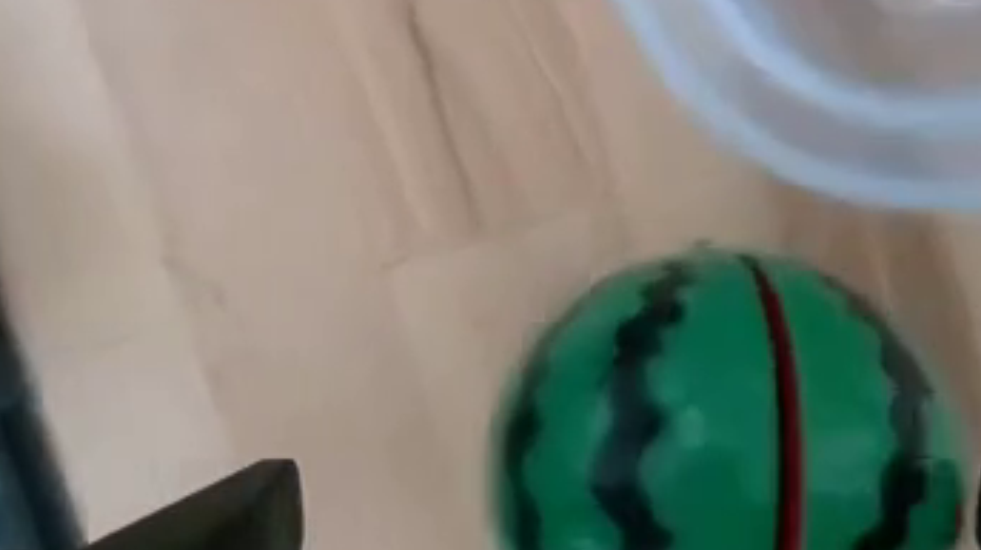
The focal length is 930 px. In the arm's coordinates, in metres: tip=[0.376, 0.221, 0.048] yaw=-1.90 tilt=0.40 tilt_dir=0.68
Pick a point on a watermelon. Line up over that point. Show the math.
Watermelon: pixel (731, 474)
Going straight down, the gripper lands at: (637, 494)
Offset right in the image ≈ 0.012 m
Offset up in the image ≈ 0.006 m
Image right, in the arm's axes = (cos(yaw), sin(yaw)) = (cos(-1.90), sin(-1.90)) = (-0.323, -0.946)
Image up, in the arm's axes = (-sin(yaw), cos(yaw)) = (0.946, -0.323)
Move = offset right · image right + offset up · image up = 0.012 · (-0.323, -0.946) + 0.006 · (0.946, -0.323) = (0.002, -0.013) m
New position = tip + move = (0.376, 0.221) + (0.002, -0.013) = (0.378, 0.208) m
Distance to move = √(0.002² + (-0.013)²) = 0.013 m
Lined up already (within 0.02 m)? 0.013 < 0.02, so yes
